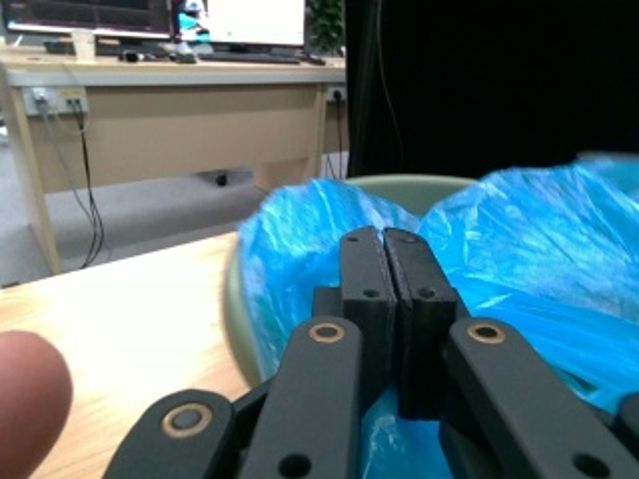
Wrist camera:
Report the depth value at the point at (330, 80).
about 1.96 m

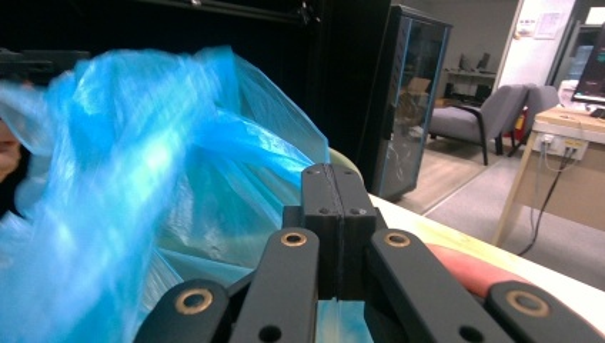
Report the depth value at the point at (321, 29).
about 1.46 m

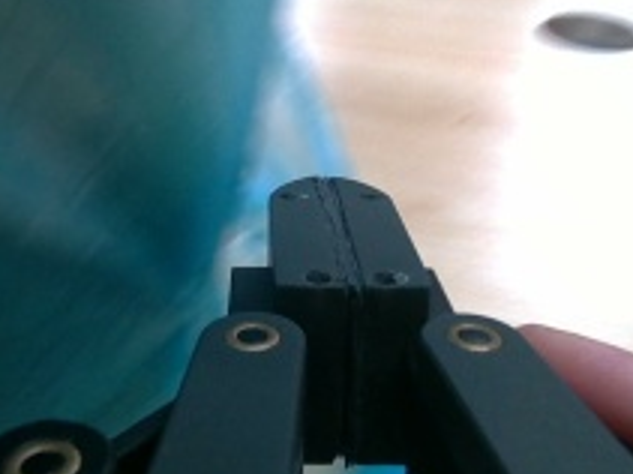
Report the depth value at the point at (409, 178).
about 0.24 m

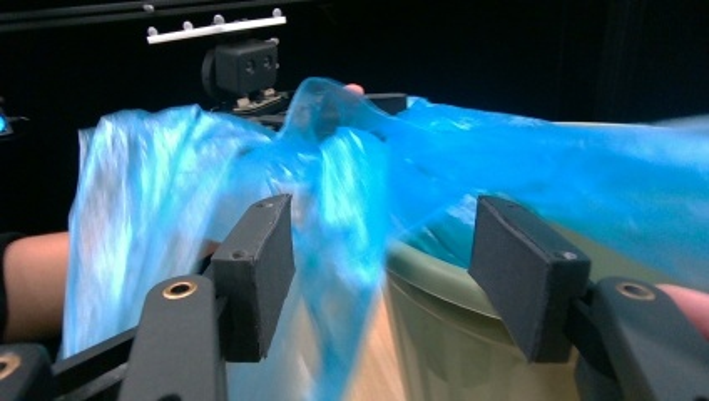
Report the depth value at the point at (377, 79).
about 1.22 m

